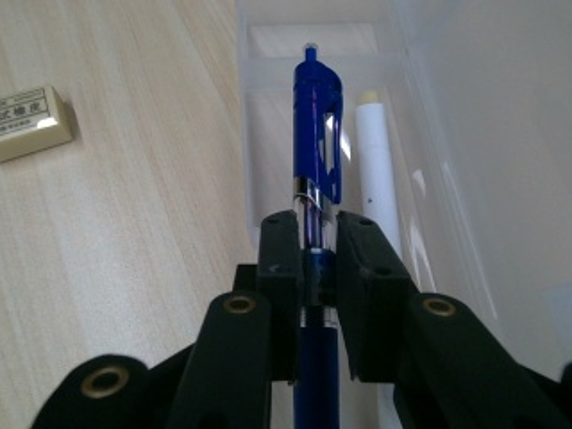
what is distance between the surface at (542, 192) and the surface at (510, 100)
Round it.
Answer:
3 cm.
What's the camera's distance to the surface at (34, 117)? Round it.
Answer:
15 cm.
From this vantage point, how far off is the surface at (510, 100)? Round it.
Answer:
12 cm.
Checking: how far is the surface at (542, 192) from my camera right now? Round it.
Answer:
11 cm.
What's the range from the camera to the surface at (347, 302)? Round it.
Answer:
8 cm.
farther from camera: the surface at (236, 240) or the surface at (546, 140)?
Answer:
The surface at (236, 240).
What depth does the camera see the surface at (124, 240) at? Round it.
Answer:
15 cm.
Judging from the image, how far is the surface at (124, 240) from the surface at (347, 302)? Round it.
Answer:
10 cm.
